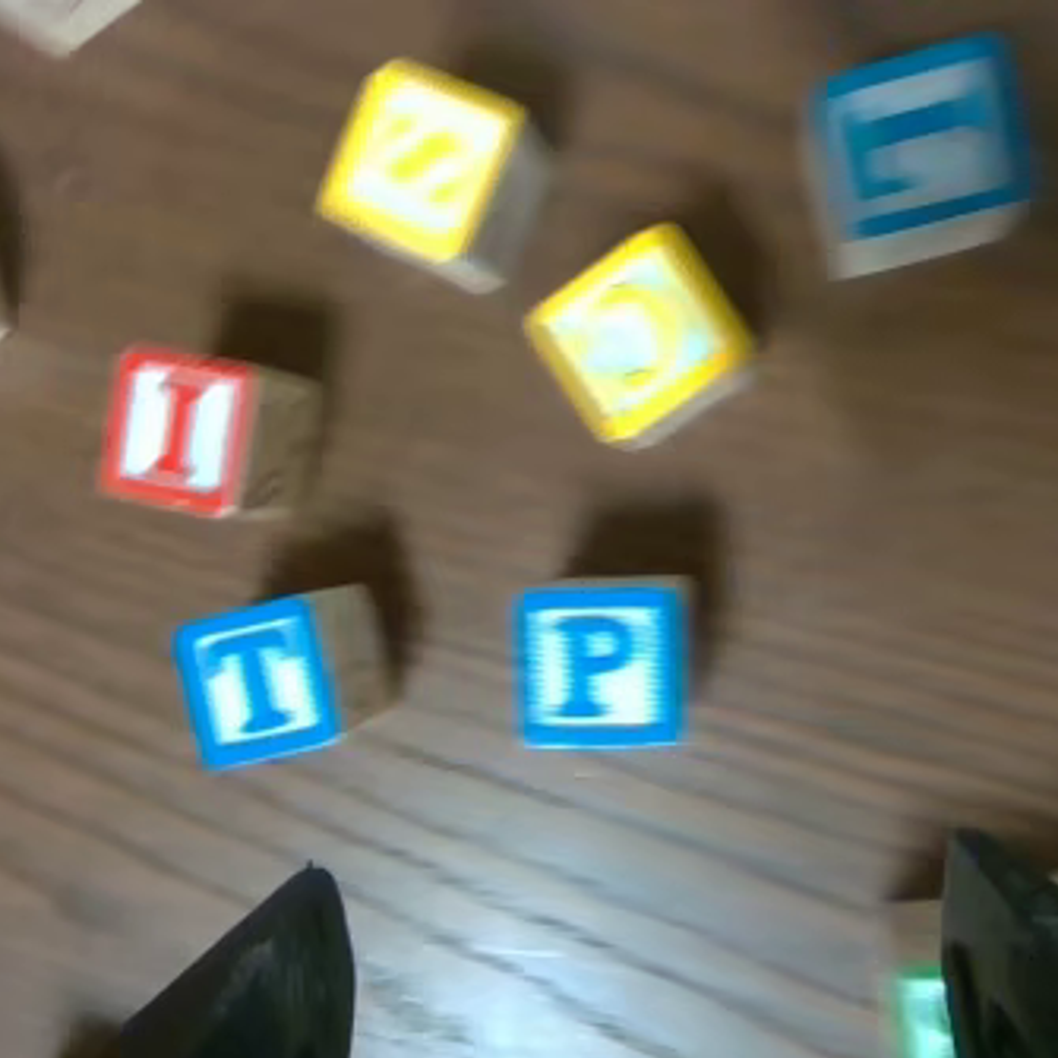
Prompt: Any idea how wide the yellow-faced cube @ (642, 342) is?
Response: 3.3 cm

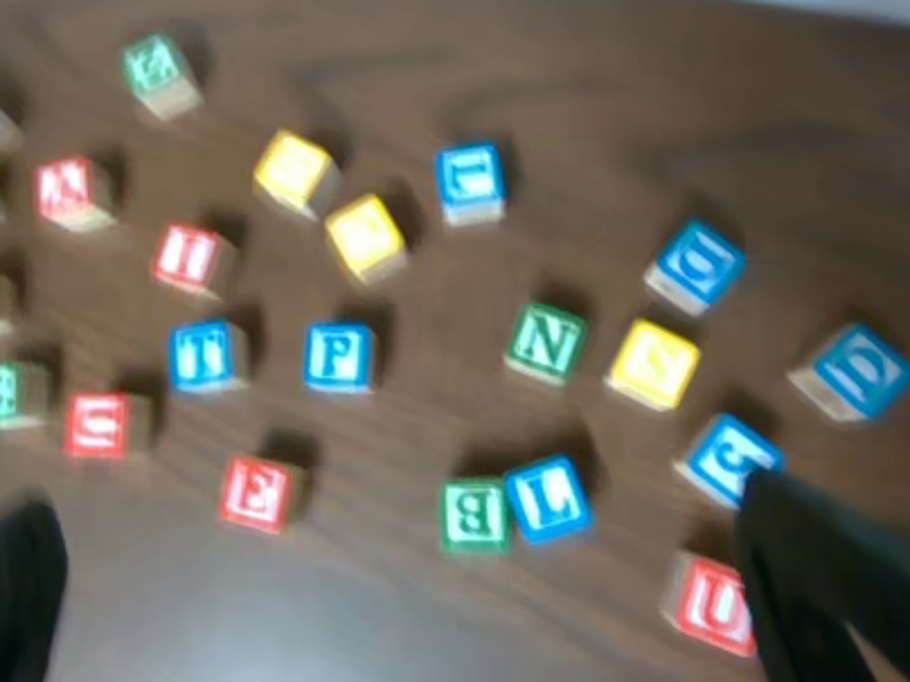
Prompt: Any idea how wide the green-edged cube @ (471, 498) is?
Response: 3.0 cm

